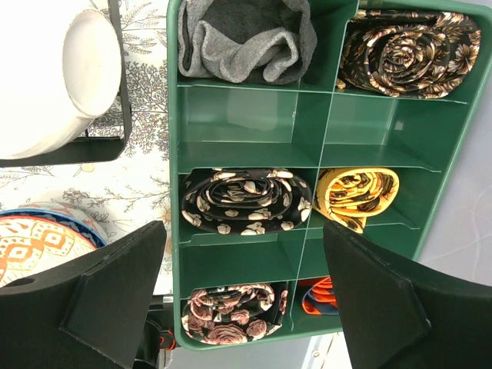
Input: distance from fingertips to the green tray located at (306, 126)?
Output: ~15.1 cm
